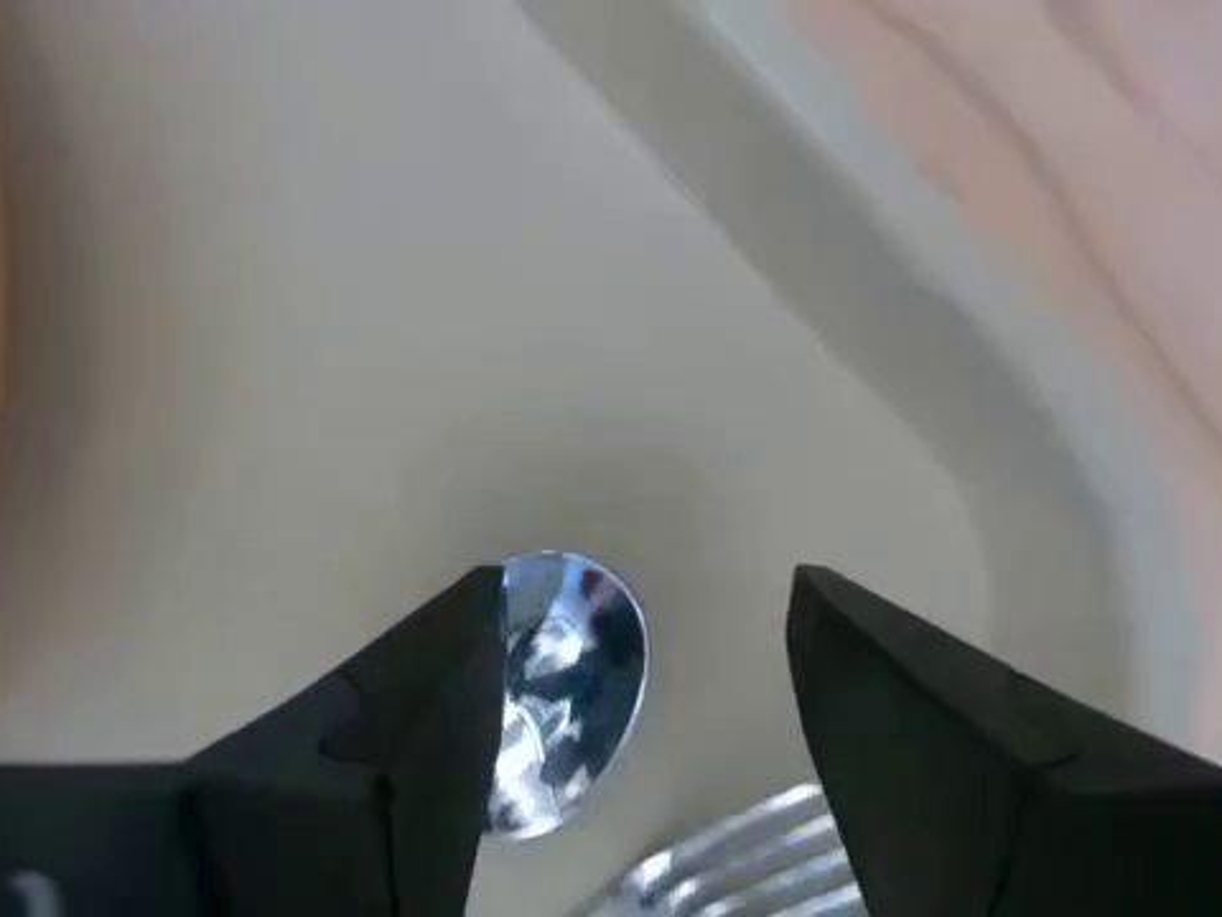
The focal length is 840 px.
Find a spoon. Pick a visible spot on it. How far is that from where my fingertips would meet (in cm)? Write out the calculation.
Where the fingertips would meet: pixel (647, 608), depth: about 10.9 cm
Spoon: pixel (558, 686), depth: about 13.8 cm
Ahead = object depth - fingertip depth = 13.8 - 10.9 = 2.9 cm
Right of the fingertips: about -1.2 cm
Down from the fingertips: about 1.8 cm
Distance = sqrt(ahead^2 + right^2 + down^2) = sqrt(2.9^2 + (-1.2)^2 + 1.8^2) = 3.6 cm
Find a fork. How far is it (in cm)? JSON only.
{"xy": [747, 854], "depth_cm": 14.3}
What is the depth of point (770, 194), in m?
0.13
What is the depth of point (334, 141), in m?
0.13
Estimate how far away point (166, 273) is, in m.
0.14
